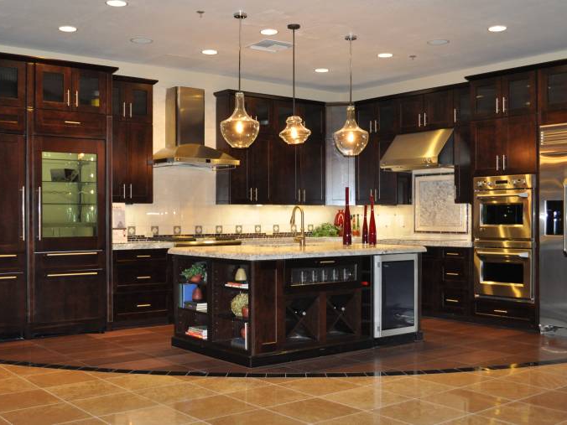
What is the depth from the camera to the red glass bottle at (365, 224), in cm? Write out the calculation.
Opposite edges: (365, 204), (364, 244)
Real span across the view ≈ 38.8 cm
Span in the image = √((365 − 364)² + (244 − 204)²) = 40 px
Focal length ≈ 720 px
Depth = focal length × real span / span in the image = 720 × 38.8 / 40 = 698.4 cm
